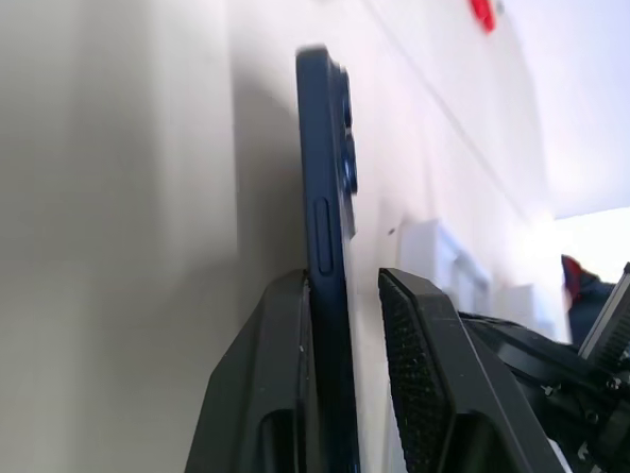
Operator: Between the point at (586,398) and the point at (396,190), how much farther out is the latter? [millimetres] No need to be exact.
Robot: 56 mm
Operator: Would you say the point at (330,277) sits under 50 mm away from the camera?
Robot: No
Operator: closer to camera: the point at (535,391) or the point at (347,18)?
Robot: The point at (535,391)
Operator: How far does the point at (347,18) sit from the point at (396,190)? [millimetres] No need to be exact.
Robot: 90 mm
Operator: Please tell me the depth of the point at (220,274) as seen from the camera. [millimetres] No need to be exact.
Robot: 110 mm
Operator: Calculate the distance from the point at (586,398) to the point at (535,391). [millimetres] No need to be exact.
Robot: 24 mm
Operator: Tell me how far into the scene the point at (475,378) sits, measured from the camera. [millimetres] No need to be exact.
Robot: 63 mm
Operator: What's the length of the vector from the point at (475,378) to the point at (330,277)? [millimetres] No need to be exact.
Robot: 38 mm
